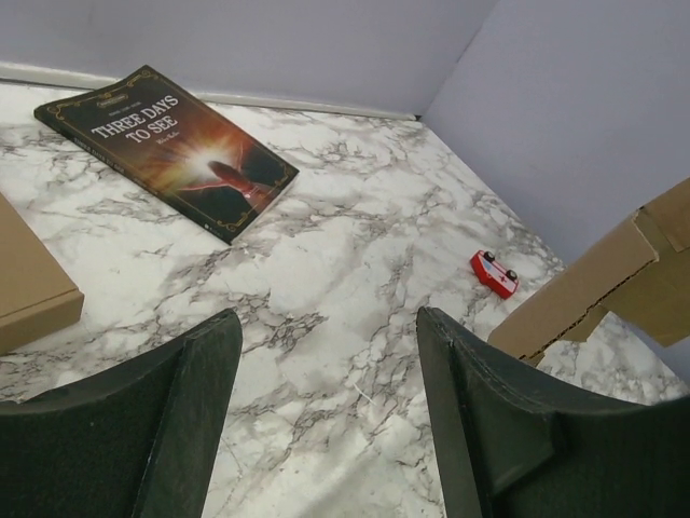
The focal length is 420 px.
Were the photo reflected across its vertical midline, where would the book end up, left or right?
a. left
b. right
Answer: b
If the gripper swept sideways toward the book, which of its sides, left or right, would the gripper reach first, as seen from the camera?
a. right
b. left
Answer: a
